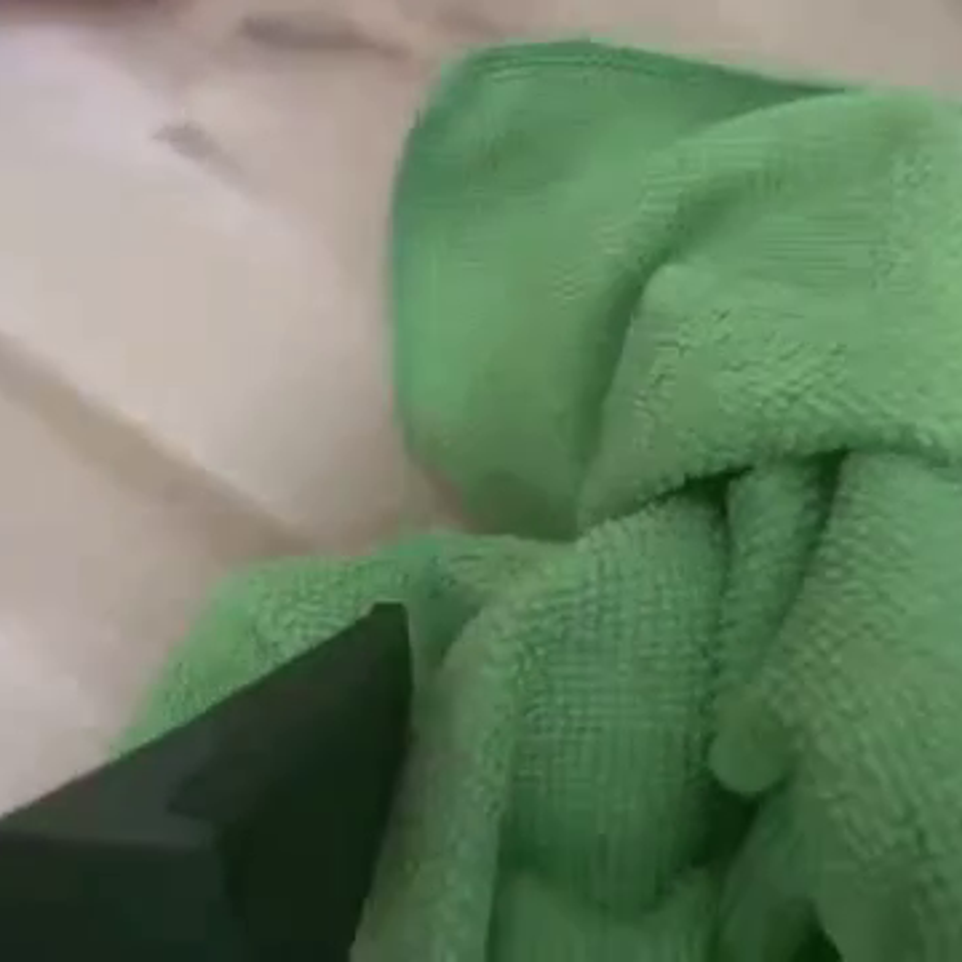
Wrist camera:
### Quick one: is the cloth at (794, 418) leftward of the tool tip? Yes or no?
no

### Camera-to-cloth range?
0.089 m

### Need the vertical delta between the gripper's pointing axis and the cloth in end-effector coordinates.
0.031 m up

